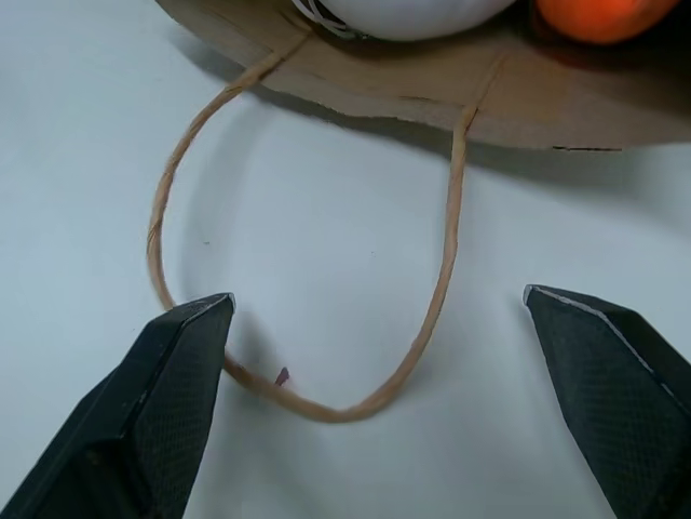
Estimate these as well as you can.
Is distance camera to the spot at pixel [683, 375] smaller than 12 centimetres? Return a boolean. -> true
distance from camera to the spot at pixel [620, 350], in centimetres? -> 6.9 centimetres
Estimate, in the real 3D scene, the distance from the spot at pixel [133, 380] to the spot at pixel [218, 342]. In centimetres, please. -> 2.9 centimetres
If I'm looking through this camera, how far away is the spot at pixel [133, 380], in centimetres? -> 6.3 centimetres
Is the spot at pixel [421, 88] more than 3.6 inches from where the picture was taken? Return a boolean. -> true
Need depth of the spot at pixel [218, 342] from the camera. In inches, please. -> 3.6 inches
